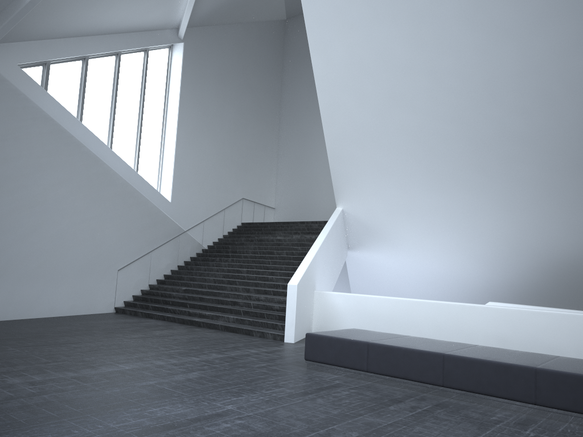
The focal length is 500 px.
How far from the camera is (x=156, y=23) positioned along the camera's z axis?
1632 cm

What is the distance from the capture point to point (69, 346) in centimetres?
893

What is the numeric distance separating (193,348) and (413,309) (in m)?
4.82

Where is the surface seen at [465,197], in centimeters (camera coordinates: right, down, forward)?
(443, -54, 1285)

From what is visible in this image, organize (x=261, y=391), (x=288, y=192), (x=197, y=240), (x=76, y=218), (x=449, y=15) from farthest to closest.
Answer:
(x=288, y=192), (x=197, y=240), (x=76, y=218), (x=449, y=15), (x=261, y=391)

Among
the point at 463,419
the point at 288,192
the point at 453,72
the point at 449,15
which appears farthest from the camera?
the point at 288,192

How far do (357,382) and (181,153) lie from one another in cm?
1295

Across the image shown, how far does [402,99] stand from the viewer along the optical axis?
1183cm

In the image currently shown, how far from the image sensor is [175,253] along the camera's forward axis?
1802cm

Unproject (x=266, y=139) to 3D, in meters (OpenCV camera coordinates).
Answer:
(-1.24, -3.85, 24.67)

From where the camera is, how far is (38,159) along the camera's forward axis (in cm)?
1271

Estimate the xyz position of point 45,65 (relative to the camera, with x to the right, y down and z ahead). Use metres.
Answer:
(-6.59, -4.10, 13.51)

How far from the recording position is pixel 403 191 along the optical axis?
14.2 m

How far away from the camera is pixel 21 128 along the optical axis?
40.2 ft

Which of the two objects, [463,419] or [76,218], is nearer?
[463,419]

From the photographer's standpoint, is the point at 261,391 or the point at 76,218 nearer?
the point at 261,391

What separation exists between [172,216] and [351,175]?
6.69m

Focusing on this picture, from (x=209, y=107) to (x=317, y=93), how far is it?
768 centimetres

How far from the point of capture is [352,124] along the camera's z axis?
1349cm

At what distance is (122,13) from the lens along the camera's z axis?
14145mm

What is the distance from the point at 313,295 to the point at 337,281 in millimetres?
10182

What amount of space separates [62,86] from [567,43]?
12417 millimetres

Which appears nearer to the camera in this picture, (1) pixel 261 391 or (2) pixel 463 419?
(2) pixel 463 419
